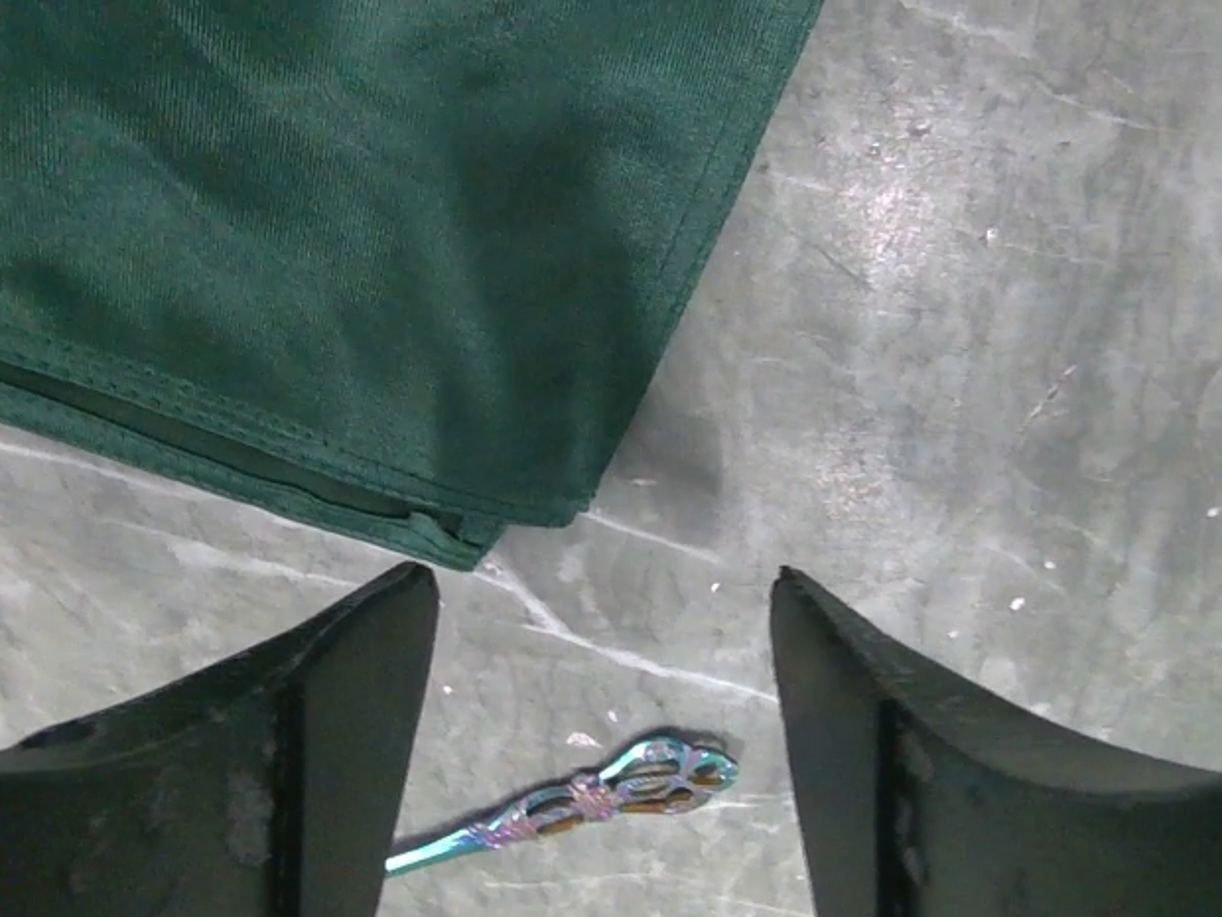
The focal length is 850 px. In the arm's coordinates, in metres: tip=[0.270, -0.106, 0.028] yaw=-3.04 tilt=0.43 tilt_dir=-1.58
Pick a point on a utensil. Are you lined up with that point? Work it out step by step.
Utensil: pixel (590, 799)
Spot straight below the gripper: (598, 515)
Gap right in the picture ≈ -0.003 m
Gap up in the picture ≈ -0.076 m
Picture right, in the arm's axes = (cos(yaw), sin(yaw)) = (cos(-3.04), sin(-3.04)) = (-0.995, -0.101)
Picture up, in the arm's axes = (-sin(yaw), cos(yaw)) = (0.101, -0.995)
Move = gap right * picture right + gap up * picture up = -0.003 * (-0.995, -0.101) + (-0.076) * (0.101, -0.995) = (-0.005, 0.076) m
Target = tip + move = (0.270, -0.106) + (-0.005, 0.076) = (0.265, -0.030) m
Distance to move = sqrt((-0.005)^2 + 0.076^2) = 0.076 m
Lined up (within 0.02 m)? 0.076 >= 0.02, so no
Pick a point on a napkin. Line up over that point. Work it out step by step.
Napkin: pixel (255, 219)
Spot straight below the gripper: (598, 515)
Gap right in the picture ≈ -0.055 m
Gap up in the picture ≈ 0.058 m
Picture right, in the arm's axes = (cos(yaw), sin(yaw)) = (cos(-3.04), sin(-3.04)) = (-0.995, -0.101)
Picture up, in the arm's axes = (-sin(yaw), cos(yaw)) = (0.101, -0.995)
Move = gap right * picture right + gap up * picture up = -0.055 * (-0.995, -0.101) + 0.058 * (0.101, -0.995) = (0.061, -0.052) m
Target = tip + move = (0.270, -0.106) + (0.061, -0.052) = (0.331, -0.158) m
Distance to move = sqrt(0.061^2 + (-0.052)^2) = 0.080 m
Lined up before moving (within 0.02 m)? 0.080 >= 0.02, so no
